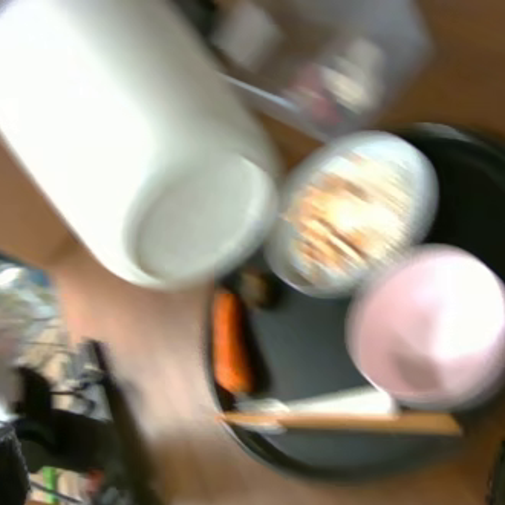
Query: how much do we shift the wrist sideways to center the fingers on the carrot
Tell me briefly.
Result: 27 mm to the left or so.
Query: How far does the round tray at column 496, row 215 sit from the gripper fingertips? Tell me briefly.
Result: 395 mm in a straight line.
Query: How far ahead of the fingertips is the carrot, measured along the gripper's pointing direction? Tell me briefly.
Result: Roughly 341 mm.
